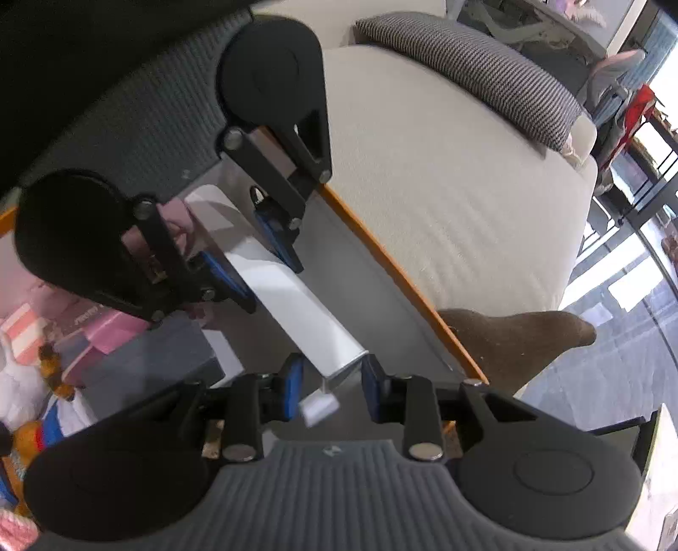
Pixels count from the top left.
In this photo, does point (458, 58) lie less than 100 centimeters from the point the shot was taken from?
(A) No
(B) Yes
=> (B)
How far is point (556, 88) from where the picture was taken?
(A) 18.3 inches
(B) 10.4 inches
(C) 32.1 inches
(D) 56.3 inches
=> (A)
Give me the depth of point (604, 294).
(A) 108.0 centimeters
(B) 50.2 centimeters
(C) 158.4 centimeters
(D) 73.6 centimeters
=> (A)
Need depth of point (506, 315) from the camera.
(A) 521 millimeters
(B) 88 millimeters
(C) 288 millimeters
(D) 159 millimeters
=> (C)
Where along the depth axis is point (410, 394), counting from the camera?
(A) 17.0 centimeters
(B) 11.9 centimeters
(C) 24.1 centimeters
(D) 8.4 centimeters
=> (D)
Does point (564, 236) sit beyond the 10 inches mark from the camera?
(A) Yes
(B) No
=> (A)
